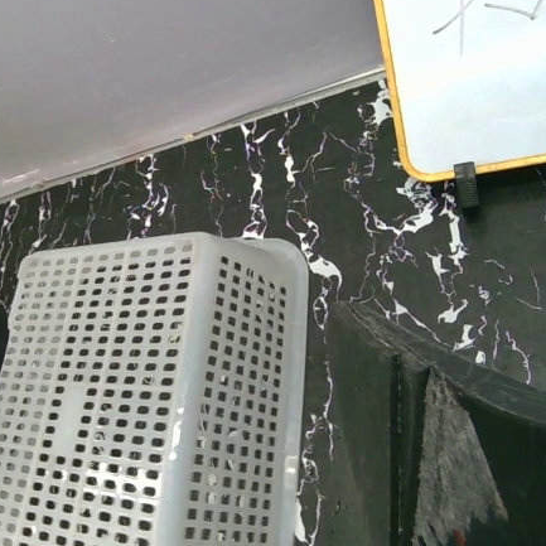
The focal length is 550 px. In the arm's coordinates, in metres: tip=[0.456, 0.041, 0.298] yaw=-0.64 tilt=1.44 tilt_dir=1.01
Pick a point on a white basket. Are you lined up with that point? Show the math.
White basket: at (140, 438)
Going straight down, the gripper lands at: (399, 462)
Offset right in the picture ≈ -0.129 m
Offset up in the picture ≈ 0.011 m
Picture right, in the arm's axes = (cos(yaw), sin(yaw)) = (cos(-0.64), sin(-0.64)) = (0.802, -0.597)
Picture up, in the arm's axes = (-sin(yaw), cos(yaw)) = (0.597, 0.802)
Move = offset right * picture right + offset up * picture up = -0.129 * (0.802, -0.597) + 0.011 * (0.597, 0.802) = (-0.097, 0.086) m
New position = tip + move = (0.456, 0.041) + (-0.097, 0.086) = (0.359, 0.127) m
Length of the move = sqrt((-0.097)^2 + 0.086^2) = 0.130 m
Lined up (within 0.02 m)? 0.130 >= 0.02, so no
